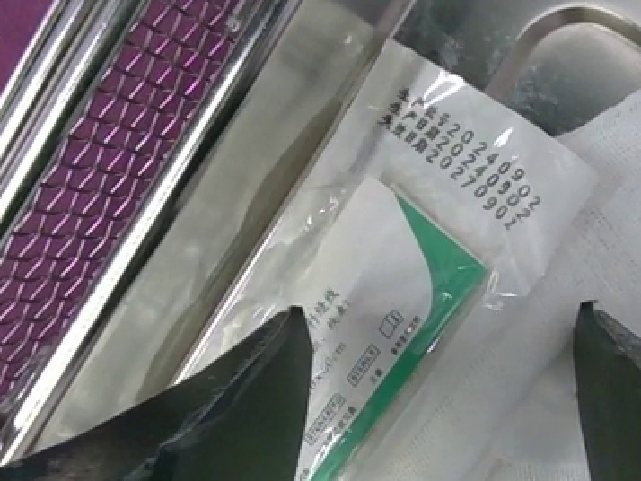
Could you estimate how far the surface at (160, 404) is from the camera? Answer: Roughly 10.2 centimetres.
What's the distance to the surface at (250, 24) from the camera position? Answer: Roughly 13.3 centimetres.
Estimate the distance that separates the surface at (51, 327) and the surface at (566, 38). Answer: Roughly 11.6 centimetres.
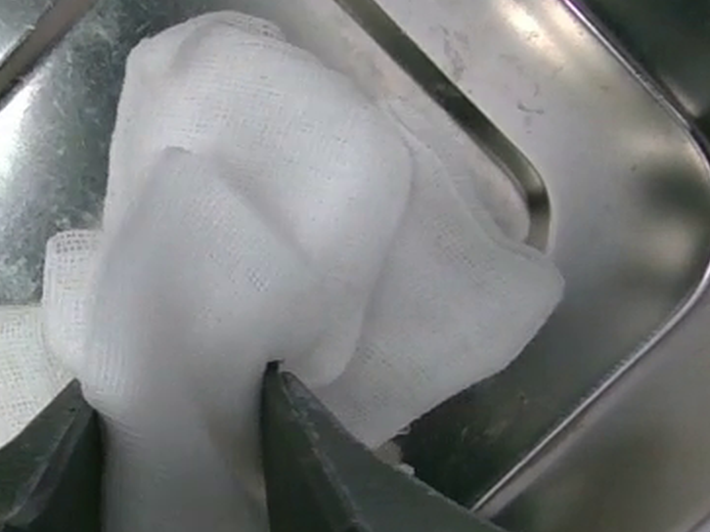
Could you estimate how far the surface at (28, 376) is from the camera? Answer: Roughly 13.4 centimetres.
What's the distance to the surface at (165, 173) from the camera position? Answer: Roughly 11.7 centimetres.
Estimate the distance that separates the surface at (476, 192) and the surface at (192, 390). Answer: Roughly 6.7 centimetres.
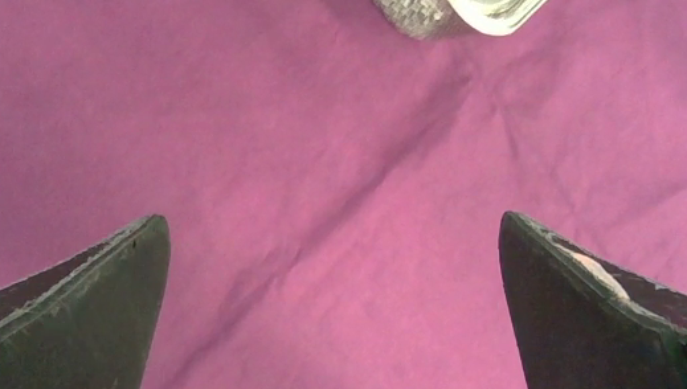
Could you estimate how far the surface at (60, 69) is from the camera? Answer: Roughly 25.0 centimetres.
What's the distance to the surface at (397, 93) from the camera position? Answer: Roughly 31.7 centimetres.
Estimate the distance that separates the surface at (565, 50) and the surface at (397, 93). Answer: Roughly 12.6 centimetres.
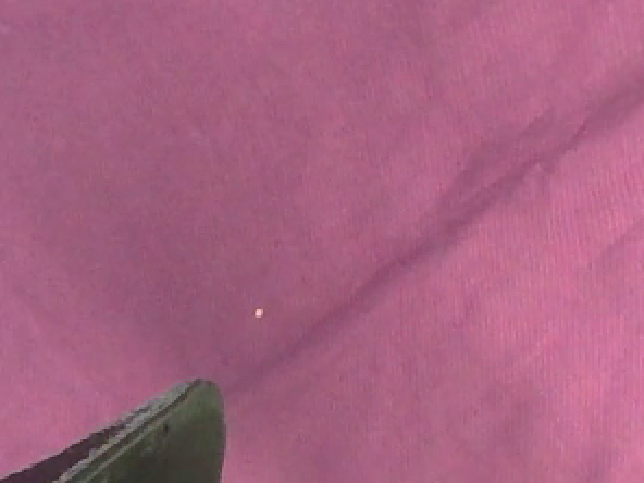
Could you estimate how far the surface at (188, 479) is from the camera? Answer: Roughly 13.5 centimetres.
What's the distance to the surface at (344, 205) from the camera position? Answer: Roughly 28.1 centimetres.
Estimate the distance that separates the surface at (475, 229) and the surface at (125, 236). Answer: Roughly 10.1 centimetres.
